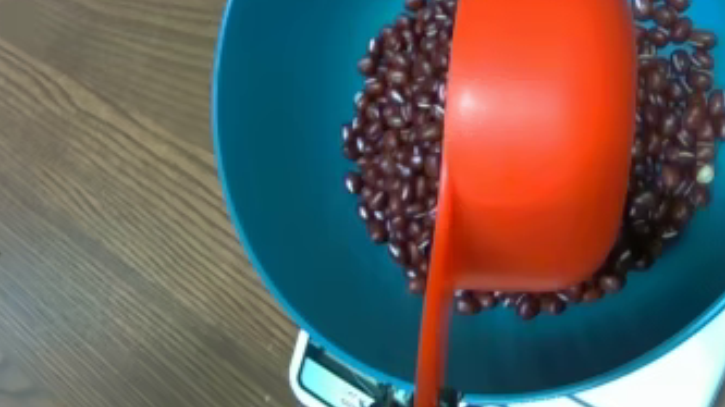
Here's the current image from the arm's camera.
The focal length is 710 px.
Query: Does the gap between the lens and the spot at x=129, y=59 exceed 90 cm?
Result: No.
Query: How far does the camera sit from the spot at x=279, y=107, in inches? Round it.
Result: About 9 in.
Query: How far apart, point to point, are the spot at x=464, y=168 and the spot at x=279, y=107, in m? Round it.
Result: Somewhere around 0.13 m.
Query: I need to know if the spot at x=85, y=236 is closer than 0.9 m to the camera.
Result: Yes.
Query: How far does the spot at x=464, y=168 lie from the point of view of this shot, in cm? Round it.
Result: The camera is 11 cm from the spot at x=464, y=168.
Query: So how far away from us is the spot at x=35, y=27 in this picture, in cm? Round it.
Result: Depth: 45 cm.
